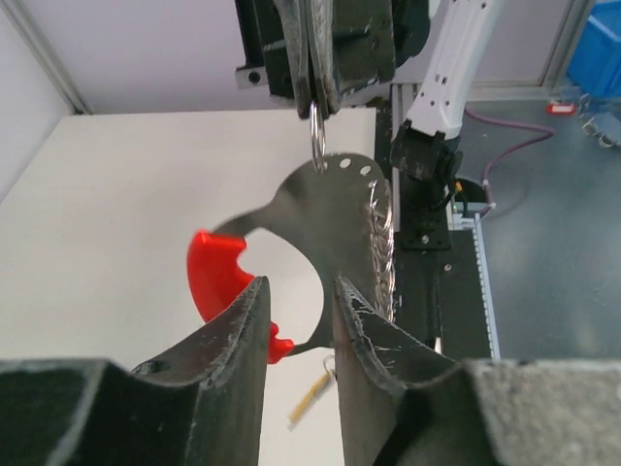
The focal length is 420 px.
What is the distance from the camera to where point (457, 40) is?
0.480m

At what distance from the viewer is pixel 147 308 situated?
61.0 centimetres

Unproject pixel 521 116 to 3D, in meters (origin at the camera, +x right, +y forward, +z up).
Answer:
(0.386, 0.764, 0.214)

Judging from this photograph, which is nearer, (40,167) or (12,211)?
(12,211)

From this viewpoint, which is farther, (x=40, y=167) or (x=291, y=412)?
(x=40, y=167)

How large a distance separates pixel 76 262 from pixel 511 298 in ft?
2.182

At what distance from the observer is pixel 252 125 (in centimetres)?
83.9

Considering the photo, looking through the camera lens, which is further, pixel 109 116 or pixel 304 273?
pixel 109 116

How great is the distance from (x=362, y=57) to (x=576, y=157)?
25.79 inches

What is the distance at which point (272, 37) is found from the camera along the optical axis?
18.4 cm

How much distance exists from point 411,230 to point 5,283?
65.6 centimetres

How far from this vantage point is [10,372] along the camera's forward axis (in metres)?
0.034

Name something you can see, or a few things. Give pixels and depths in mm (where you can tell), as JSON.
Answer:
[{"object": "keyring", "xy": [317, 141]}, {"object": "yellow tag", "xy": [313, 393], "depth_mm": 511}]

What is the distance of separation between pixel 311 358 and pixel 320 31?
0.465 metres

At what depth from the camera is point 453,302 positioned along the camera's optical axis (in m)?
0.558

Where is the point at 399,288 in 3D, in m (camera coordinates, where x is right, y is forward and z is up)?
(0.123, 0.581, -0.077)

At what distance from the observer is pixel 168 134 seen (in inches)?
33.57

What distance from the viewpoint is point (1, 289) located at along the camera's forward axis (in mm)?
660
